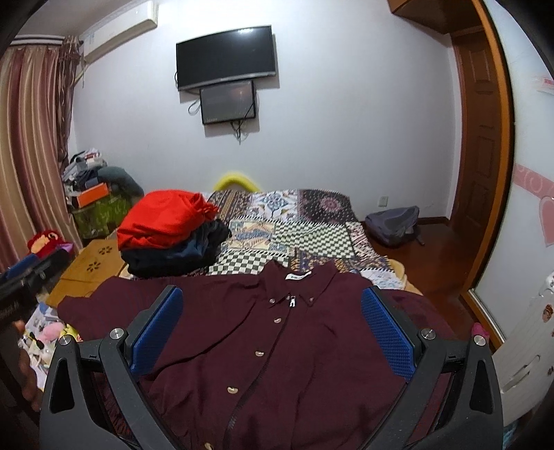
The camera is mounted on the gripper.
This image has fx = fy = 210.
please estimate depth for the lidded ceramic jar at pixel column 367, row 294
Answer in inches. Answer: no lidded ceramic jar in this image
